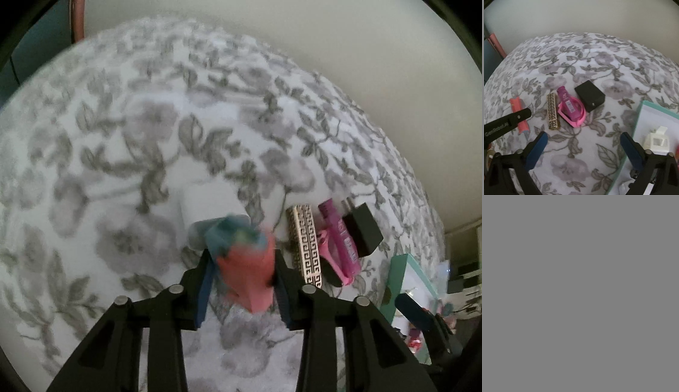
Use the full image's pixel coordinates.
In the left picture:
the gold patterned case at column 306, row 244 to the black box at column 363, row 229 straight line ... 7.4cm
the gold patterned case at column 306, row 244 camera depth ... 15.3cm
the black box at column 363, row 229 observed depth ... 16.5cm
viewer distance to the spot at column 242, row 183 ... 17.2cm
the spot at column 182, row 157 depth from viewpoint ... 16.3cm
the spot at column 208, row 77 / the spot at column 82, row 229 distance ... 24.5cm
